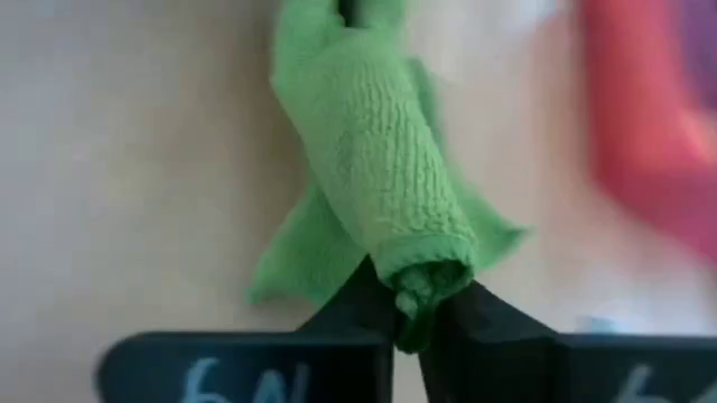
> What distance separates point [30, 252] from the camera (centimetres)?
10.4
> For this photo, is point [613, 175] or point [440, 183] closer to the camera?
point [440, 183]
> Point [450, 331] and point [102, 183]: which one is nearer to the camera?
point [450, 331]
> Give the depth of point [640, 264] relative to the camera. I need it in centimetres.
26.6
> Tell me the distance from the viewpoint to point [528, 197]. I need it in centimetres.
22.6
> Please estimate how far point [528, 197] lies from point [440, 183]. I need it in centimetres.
16.3
